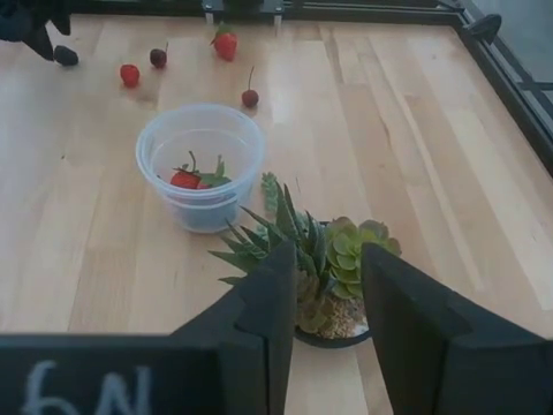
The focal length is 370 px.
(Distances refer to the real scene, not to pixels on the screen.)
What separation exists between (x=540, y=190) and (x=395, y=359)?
45.8 centimetres

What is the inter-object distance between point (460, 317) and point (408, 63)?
22.78 inches

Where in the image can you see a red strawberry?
(186, 179)

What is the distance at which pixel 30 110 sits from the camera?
17.58 inches

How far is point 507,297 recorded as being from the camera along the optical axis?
345mm

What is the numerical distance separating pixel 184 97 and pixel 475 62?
45.3 cm

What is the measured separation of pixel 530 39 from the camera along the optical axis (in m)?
2.52

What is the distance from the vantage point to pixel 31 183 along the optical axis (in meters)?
0.39

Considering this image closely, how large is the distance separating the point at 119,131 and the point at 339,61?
32.5cm

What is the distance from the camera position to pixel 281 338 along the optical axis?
0.08m

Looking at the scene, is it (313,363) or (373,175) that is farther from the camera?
(373,175)

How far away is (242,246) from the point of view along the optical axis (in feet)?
0.83

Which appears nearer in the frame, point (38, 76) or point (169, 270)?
point (169, 270)

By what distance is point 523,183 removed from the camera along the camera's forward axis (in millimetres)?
434

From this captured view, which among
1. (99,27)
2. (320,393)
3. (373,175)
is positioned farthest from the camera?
(99,27)

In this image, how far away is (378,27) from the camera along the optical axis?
617 millimetres

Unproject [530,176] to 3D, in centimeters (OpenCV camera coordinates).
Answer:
(31.3, -3.8, 44.1)

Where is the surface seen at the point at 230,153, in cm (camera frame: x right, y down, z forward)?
(-4.5, -5.3, 37.2)
